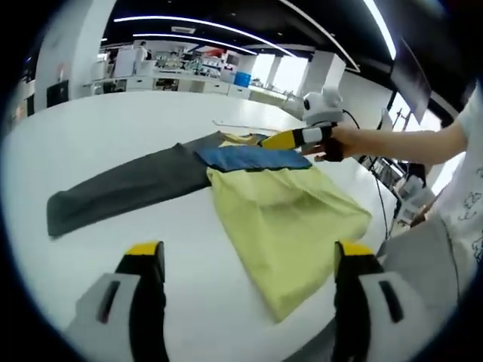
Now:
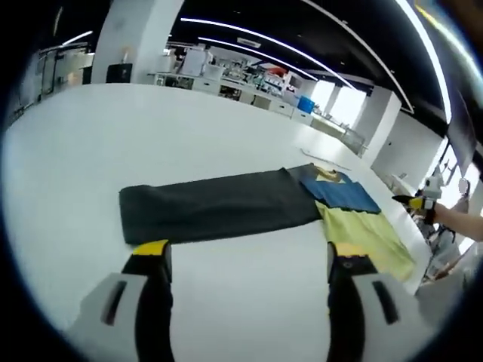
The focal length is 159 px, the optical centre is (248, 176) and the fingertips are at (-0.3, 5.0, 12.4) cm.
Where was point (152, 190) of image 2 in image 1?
[66, 192]
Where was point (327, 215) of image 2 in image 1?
[216, 179]
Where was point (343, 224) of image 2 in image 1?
[236, 186]
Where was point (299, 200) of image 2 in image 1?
[184, 171]
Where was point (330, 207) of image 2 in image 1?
[225, 171]
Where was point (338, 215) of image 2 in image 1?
[236, 177]
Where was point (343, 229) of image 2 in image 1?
[236, 191]
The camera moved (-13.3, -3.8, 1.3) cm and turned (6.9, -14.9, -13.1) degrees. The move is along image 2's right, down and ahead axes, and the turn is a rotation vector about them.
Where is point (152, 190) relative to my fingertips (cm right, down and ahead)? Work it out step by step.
Same point in image 1: (66, 192)
Lens distortion: too large to triangulate
Estimated depth: about 18.9 cm
Right of the camera: about -13.2 cm
Down from the camera: about 2.0 cm
From the fingertips = (right, down, depth) - fingertips = (-13.2, 2.0, 18.9) - (-0.3, 5.0, 12.4) = (-12.9, -3.0, 6.5) cm
Between the fingers? no
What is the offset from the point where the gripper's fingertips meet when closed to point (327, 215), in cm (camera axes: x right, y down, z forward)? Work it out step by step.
Same point in image 1: (216, 179)
Lens distortion: too large to triangulate
Estimated depth: about 26.4 cm
Right of the camera: about 14.7 cm
Down from the camera: about 7.3 cm
From the fingertips = (right, down, depth) - fingertips = (14.7, 7.3, 26.4) - (-0.3, 5.0, 12.4) = (15.0, 2.3, 14.0) cm
Between the fingers? no
